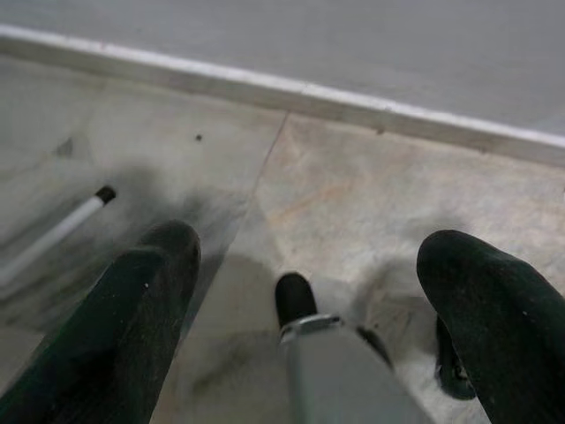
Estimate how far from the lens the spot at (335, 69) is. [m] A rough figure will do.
0.54 m
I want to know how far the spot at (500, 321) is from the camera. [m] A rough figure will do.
0.07 m
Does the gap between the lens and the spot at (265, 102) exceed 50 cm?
Yes
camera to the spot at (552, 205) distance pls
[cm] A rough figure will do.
67 cm
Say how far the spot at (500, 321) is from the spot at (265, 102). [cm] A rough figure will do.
65 cm
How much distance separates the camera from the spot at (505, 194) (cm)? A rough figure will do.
67 cm
